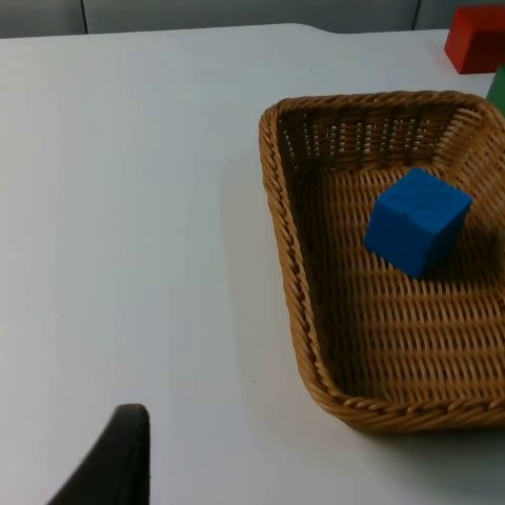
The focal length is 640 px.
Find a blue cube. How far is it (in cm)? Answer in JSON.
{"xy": [417, 221], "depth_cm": 45.8}
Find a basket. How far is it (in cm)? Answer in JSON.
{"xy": [287, 242], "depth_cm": 44.8}
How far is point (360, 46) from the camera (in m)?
0.721
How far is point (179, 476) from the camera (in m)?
0.406
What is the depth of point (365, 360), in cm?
44.8
